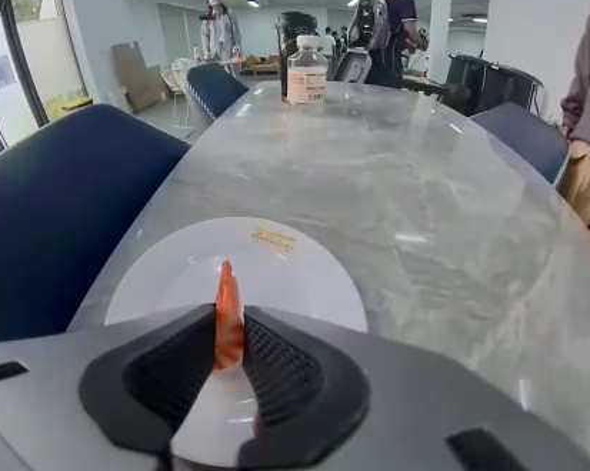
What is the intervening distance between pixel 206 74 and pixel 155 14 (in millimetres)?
5177

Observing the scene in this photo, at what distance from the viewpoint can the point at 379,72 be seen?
1247 mm

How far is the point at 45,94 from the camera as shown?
1291mm

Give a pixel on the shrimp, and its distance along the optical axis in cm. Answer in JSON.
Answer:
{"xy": [226, 314], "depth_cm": 10.1}

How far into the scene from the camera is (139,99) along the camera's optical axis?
110.39 inches

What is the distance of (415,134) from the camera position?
360 mm

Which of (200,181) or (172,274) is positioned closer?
(172,274)

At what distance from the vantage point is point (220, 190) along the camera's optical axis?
210 mm

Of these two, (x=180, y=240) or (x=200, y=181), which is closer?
(x=180, y=240)

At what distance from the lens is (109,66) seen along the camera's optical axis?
1997 millimetres

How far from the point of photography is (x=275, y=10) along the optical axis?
11.838 feet

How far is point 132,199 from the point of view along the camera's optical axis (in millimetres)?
182

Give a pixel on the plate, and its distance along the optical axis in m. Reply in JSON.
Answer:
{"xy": [302, 271], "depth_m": 0.149}

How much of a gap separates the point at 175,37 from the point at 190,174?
5792 mm

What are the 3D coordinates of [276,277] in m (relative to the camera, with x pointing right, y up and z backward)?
(-0.012, -0.028, -0.146)

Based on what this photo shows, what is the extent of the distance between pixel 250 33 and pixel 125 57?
334.8 centimetres

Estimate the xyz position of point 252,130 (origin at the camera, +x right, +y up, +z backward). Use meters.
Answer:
(-0.065, 0.173, -0.325)

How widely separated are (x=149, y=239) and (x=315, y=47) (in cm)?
41.8

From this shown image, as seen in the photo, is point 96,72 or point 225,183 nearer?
point 225,183
